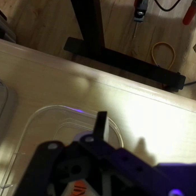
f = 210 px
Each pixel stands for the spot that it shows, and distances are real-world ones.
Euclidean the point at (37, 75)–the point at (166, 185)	13.6 inches
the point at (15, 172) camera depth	13.9 inches
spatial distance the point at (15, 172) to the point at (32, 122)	3.3 inches
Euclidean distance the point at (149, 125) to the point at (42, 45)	39.8 inches
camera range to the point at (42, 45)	47.8 inches
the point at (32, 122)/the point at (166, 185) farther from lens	the point at (32, 122)
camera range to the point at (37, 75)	15.1 inches
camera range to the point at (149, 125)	13.7 inches
